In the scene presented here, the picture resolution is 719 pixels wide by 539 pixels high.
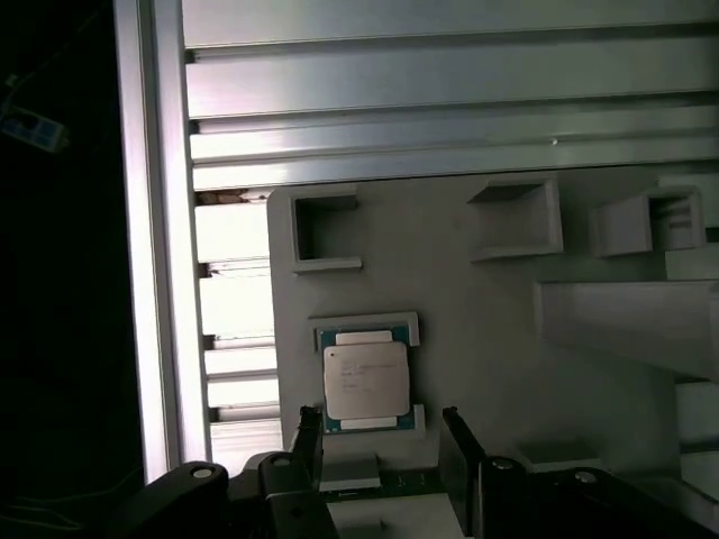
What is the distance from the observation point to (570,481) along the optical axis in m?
0.10

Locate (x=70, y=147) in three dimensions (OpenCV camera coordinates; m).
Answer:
(-0.691, -0.314, 1.060)

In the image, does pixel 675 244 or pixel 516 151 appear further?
pixel 516 151

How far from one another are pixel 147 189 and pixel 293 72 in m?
0.10

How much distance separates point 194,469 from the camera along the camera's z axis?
4.01 inches

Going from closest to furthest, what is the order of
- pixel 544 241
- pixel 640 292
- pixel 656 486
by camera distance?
1. pixel 640 292
2. pixel 544 241
3. pixel 656 486

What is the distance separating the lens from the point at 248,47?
0.806 feet

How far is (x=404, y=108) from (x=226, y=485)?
21.2 centimetres

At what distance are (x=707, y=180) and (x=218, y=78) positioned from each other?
0.28 metres

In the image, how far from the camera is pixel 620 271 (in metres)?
0.24

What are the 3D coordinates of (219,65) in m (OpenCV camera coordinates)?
(-0.076, -0.117, 0.244)

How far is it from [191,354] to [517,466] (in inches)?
7.42

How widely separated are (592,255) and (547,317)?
0.148 ft

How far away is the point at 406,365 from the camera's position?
8.79 inches

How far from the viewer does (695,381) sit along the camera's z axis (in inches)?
9.83

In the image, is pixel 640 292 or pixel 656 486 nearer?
pixel 640 292

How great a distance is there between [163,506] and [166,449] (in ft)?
0.57

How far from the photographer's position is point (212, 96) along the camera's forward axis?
24.4 cm

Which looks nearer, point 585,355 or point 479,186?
point 479,186

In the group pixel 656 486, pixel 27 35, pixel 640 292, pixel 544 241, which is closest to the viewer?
pixel 640 292

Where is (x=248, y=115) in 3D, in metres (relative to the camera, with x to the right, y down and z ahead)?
(-0.060, -0.090, 0.244)

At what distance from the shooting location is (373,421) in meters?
0.23

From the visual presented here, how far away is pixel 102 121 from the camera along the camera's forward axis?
106.5 cm
